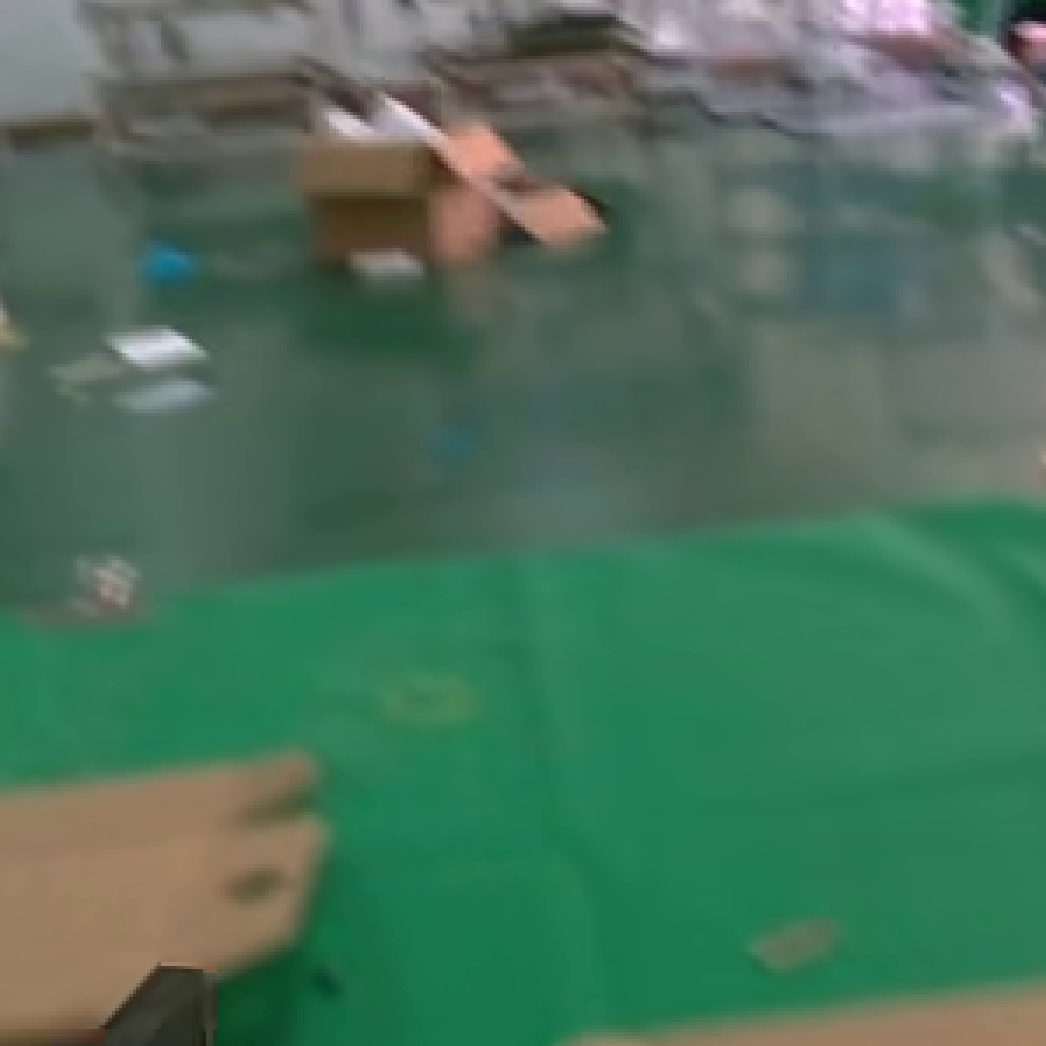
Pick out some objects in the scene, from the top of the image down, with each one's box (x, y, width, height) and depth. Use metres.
open brown cardboard box: [297, 122, 305, 144]; 4.117 m
white paper sheet: [105, 329, 101, 42]; 3.750 m

